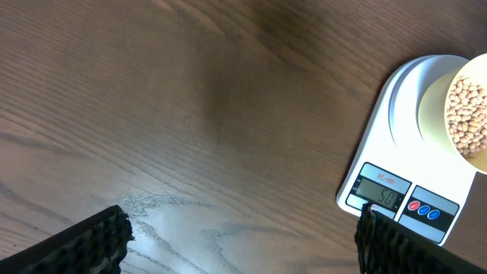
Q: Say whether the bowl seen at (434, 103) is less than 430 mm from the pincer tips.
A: Yes.
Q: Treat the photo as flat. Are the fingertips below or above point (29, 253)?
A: Above.
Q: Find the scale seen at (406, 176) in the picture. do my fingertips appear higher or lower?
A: Lower.
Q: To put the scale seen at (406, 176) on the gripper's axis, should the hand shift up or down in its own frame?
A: Down.
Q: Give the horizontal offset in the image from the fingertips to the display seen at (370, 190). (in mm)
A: 145 mm right.
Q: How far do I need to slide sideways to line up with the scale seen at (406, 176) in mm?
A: 189 mm right.
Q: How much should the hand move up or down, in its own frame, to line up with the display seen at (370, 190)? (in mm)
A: 107 mm down.
